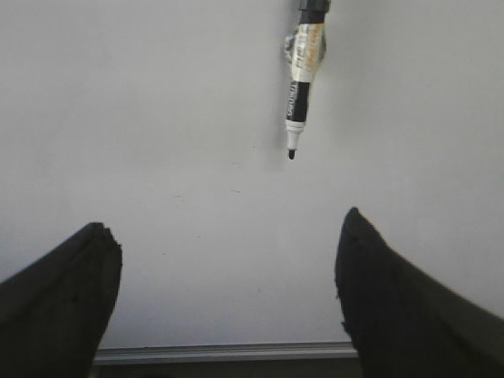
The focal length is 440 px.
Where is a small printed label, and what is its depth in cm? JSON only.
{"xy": [305, 61], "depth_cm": 30.1}
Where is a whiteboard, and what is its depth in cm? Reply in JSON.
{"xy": [112, 88], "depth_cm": 33.4}
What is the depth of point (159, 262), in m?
0.39
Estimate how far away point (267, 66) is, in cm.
32.8
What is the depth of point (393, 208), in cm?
36.6
